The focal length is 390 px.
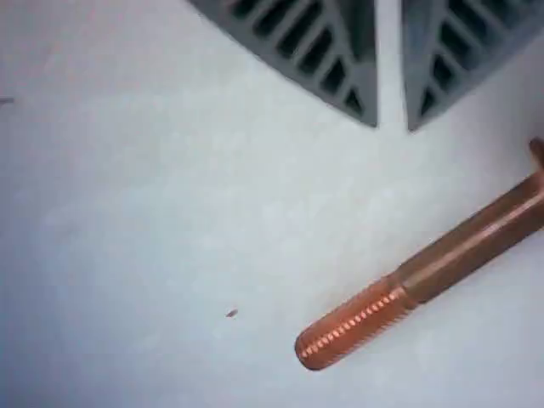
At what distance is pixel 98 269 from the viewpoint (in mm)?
160

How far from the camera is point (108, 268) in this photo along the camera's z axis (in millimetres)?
161

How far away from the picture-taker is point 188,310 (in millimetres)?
159

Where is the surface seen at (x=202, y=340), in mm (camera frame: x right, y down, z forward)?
(-24, 57, 156)

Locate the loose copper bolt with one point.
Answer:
(426,281)

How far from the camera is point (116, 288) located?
15.9 centimetres

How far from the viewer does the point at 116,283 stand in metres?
0.16

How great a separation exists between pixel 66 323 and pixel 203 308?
54 mm

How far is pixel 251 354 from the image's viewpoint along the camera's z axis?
0.16m

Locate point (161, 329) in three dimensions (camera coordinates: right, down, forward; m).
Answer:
(-0.041, 0.052, 0.156)

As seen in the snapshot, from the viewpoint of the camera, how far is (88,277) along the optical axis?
15.9 cm

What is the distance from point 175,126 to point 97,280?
0.08 meters

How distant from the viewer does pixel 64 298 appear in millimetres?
156
